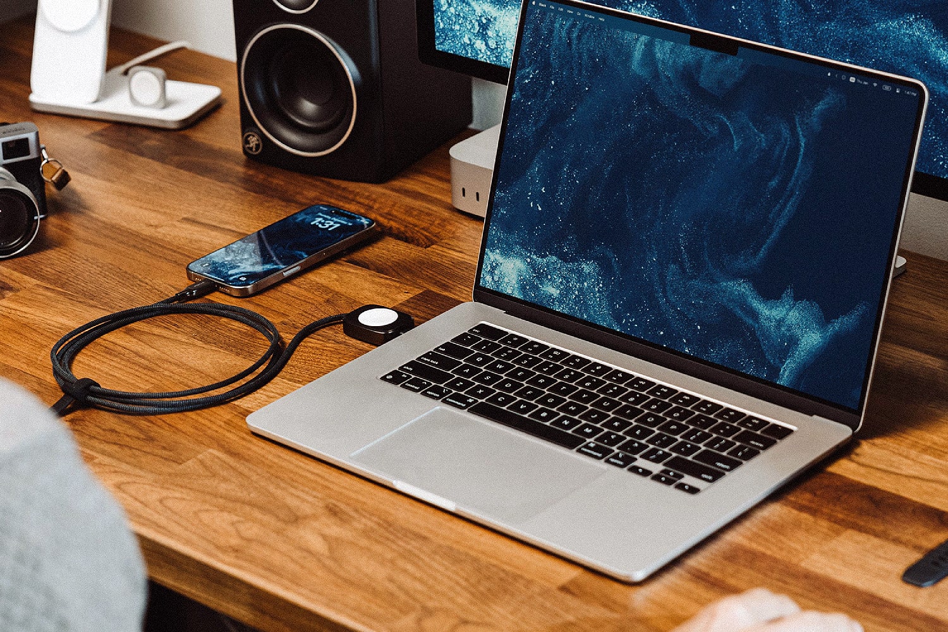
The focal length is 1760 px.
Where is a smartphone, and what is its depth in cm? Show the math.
Position in the image: (282, 249)
Endpoints: (191, 280), (370, 219)
Apparent size = √((370 - 191)² + (280 - 219)²) = 189 px
True size ≈ 13.7 cm
Distance from the camera = focal length · true size / apparent size = 1760 · 13.7 / 189 = 127.6 cm
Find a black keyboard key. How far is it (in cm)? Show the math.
Position in the image: (528, 425)
Endpoints: (472, 406), (581, 444)
Apparent size = √((581 - 472)² + (444 - 406)²) = 115 px
True size ≈ 7.0 cm
Distance from the camera = focal length · true size / apparent size = 1760 · 7.0 / 115 = 107.1 cm
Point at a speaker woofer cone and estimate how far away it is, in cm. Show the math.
Position in the image: (299, 89)
Endpoints: (265, 28), (334, 150)
Apparent size = √((334 - 265)² + (150 - 28)²) = 140 px
True size ≈ 11.2 cm
Distance from the camera = focal length · true size / apparent size = 1760 · 11.2 / 140 = 140.8 cm
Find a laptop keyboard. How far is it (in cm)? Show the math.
Position in the image: (589, 406)
Endpoints: (390, 371), (756, 454)
Apparent size = √((756 - 390)² + (454 - 371)²) = 375 px
True size ≈ 23.0 cm
Distance from the camera = focal length · true size / apparent size = 1760 · 23.0 / 375 = 107.9 cm
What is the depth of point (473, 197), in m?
1.36
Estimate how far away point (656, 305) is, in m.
1.13
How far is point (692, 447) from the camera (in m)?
1.04
